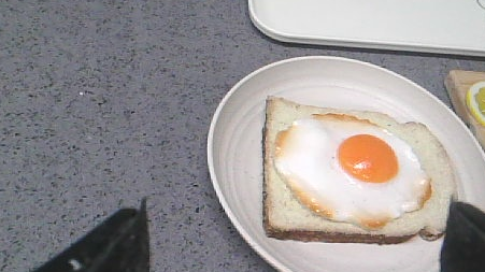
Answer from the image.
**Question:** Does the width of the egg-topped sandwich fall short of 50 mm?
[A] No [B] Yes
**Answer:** A

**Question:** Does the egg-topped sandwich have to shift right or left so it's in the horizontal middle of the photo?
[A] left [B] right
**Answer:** A

